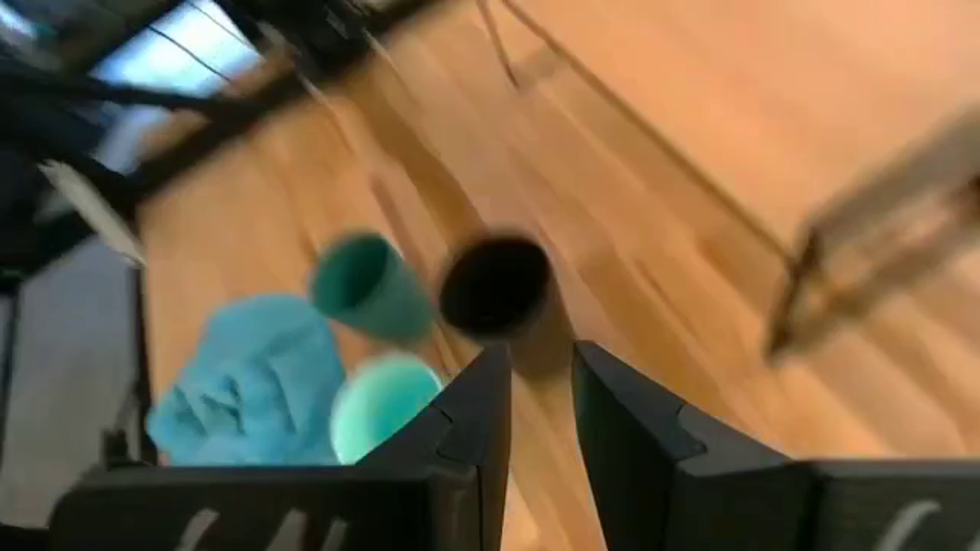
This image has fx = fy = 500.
**Question:** Tell me how far the end effector's fingertips are from the black cup at <501, 306>. Tell me briefly.
**Answer:** About 24.8 centimeters straight-line.

**Question:** Tell me how far the end effector's fingertips are from the teal cup at <392, 387>. Tell me briefly.
**Answer:** About 28.5 centimeters straight-line.

